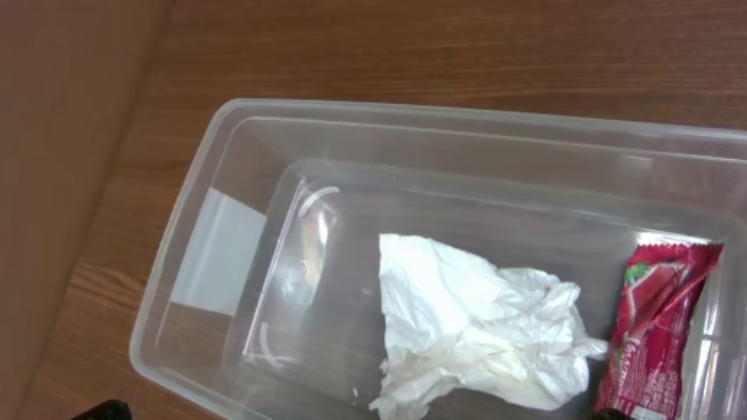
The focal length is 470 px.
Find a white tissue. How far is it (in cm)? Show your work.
Location: (484, 334)
Edges: (386, 334), (605, 347)
Apparent span = √((605 - 386)² + (347 - 334)²) = 219 px
Physical span ≈ 12.2 cm
Depth = focal length · physical span / apparent span = 470 · 12.2 / 219 = 26.2 cm
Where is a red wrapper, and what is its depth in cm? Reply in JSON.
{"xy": [668, 272], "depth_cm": 25.3}
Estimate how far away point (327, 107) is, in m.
0.276
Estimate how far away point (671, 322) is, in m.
0.248
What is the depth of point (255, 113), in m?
0.308
